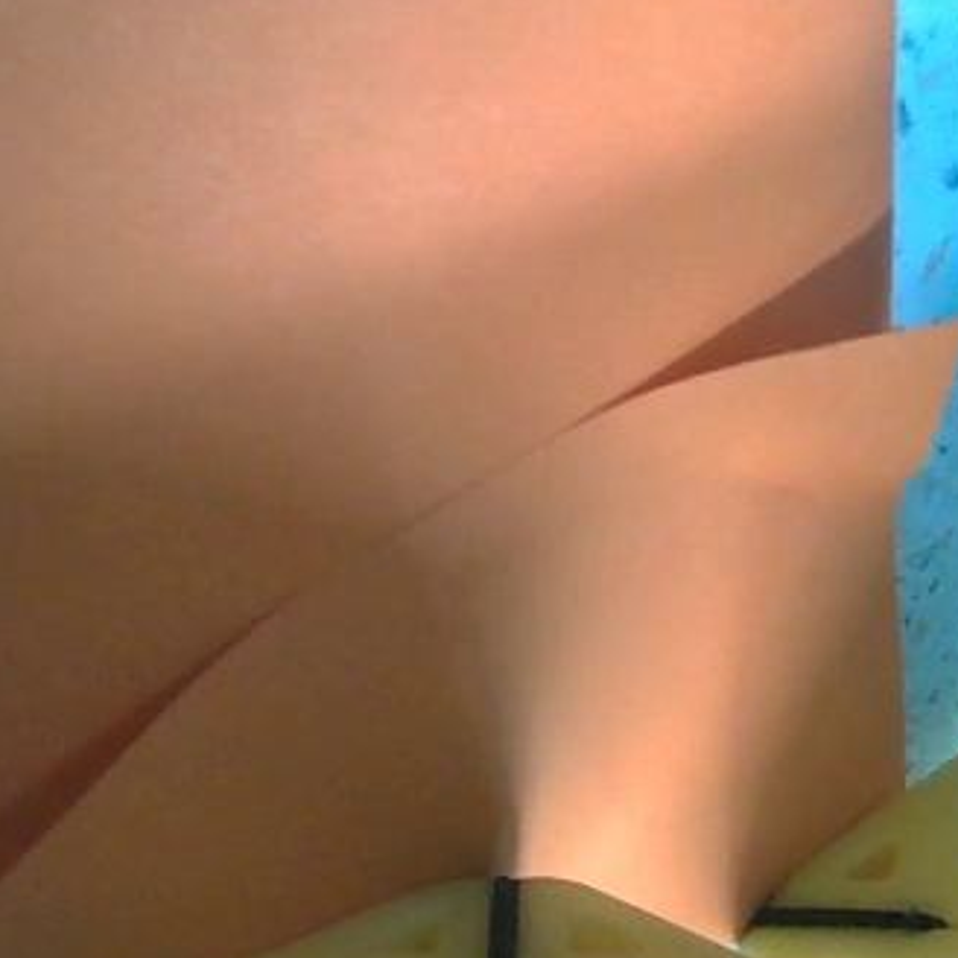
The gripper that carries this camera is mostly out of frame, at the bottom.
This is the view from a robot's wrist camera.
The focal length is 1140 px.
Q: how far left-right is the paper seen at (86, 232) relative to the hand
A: Left 2.0 cm.
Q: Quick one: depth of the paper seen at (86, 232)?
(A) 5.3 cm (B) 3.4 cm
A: (A) 5.3 cm
